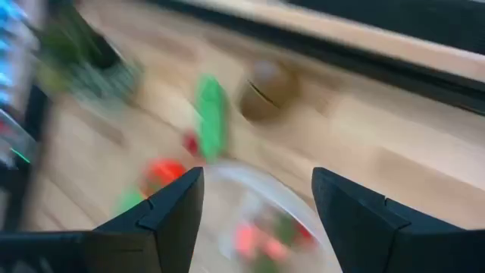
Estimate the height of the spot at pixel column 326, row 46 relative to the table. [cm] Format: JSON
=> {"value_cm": 1.6}
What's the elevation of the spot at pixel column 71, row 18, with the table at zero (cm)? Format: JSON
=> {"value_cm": 8.2}
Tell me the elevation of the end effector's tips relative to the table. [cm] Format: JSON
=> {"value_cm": 15.4}
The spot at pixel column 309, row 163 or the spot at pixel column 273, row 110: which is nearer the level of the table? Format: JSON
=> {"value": "spot at pixel column 309, row 163"}
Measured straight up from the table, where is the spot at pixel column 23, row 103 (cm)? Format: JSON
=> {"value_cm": 1.9}
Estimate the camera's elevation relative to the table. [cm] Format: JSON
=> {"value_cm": 25.6}
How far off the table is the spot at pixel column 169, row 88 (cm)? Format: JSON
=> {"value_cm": 0.0}
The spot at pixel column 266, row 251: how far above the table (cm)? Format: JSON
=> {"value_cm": 2.4}
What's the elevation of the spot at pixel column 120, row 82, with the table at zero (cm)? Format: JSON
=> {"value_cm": 2.2}
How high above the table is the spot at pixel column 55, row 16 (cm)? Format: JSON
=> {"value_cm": 9.2}
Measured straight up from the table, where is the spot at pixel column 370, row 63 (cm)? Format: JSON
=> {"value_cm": 1.5}
